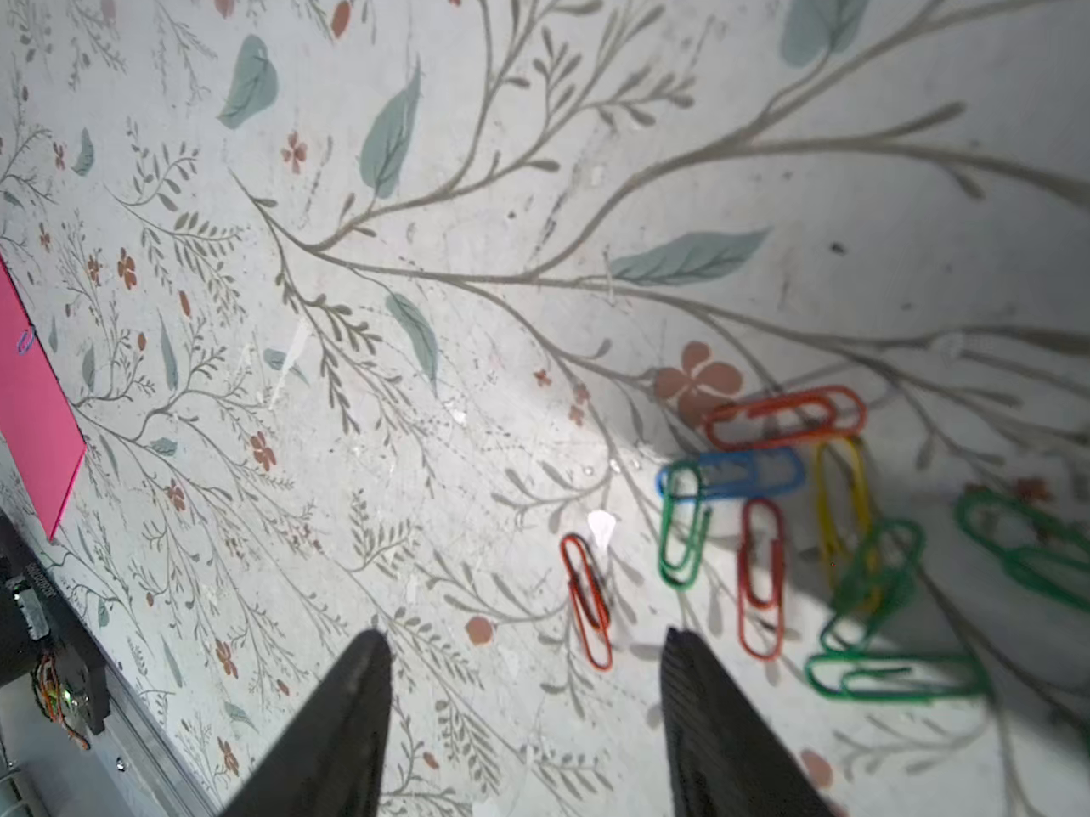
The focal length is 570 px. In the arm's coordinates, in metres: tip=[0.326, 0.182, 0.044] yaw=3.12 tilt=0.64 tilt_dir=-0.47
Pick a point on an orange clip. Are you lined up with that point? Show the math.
Orange clip: pixel (588, 612)
Spot straight below the gripper: (625, 561)
Error right in the picture: about -0.009 m
Error up in the picture: about -0.015 m
Picture right, in the arm's axes = (cos(yaw), sin(yaw)) = (cos(3.12), sin(3.12)) = (-1.000, 0.022)
Picture up, in the arm's axes = (-sin(yaw), cos(yaw)) = (-0.022, -1.000)
Move = error right * picture right + error up * picture up = -0.009 * (-1.000, 0.022) + (-0.015) * (-0.022, -1.000) = (0.009, 0.015) m
Target = tip + move = (0.326, 0.182) + (0.009, 0.015) = (0.335, 0.197) m
Distance to move = sqrt(0.009^2 + 0.015^2) = 0.017 m
Lined up (within 0.02 m)? 0.017 < 0.02, so yes
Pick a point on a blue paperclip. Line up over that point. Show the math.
Blue paperclip: pixel (747, 485)
Spot straight below the gripper: (625, 561)
Error right in the picture: about 0.024 m
Error up in the picture: about 0.024 m
Picture right, in the arm's axes = (cos(yaw), sin(yaw)) = (cos(3.12), sin(3.12)) = (-1.000, 0.022)
Picture up, in the arm's axes = (-sin(yaw), cos(yaw)) = (-0.022, -1.000)
Move = error right * picture right + error up * picture up = 0.024 * (-1.000, 0.022) + 0.024 * (-0.022, -1.000) = (-0.025, -0.023) m
Target = tip + move = (0.326, 0.182) + (-0.025, -0.023) = (0.301, 0.159) m
Distance to move = sqrt((-0.025)^2 + (-0.023)^2) = 0.034 m
Lined up before the move (within 0.02 m)? 0.034 >= 0.02, so no
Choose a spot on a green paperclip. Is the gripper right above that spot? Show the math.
Green paperclip: pixel (679, 573)
Spot straight below the gripper: (625, 561)
Error right in the picture: about 0.012 m
Error up in the picture: about 0.001 m
Picture right, in the arm's axes = (cos(yaw), sin(yaw)) = (cos(3.12), sin(3.12)) = (-1.000, 0.022)
Picture up, in the arm's axes = (-sin(yaw), cos(yaw)) = (-0.022, -1.000)
Move = error right * picture right + error up * picture up = 0.012 * (-1.000, 0.022) + 0.001 * (-0.022, -1.000) = (-0.012, -0.001) m
Target = tip + move = (0.326, 0.182) + (-0.012, -0.001) = (0.314, 0.181) m
Distance to move = sqrt((-0.012)^2 + (-0.001)^2) = 0.012 m
Lined up (within 0.02 m)? 0.012 < 0.02, so yes
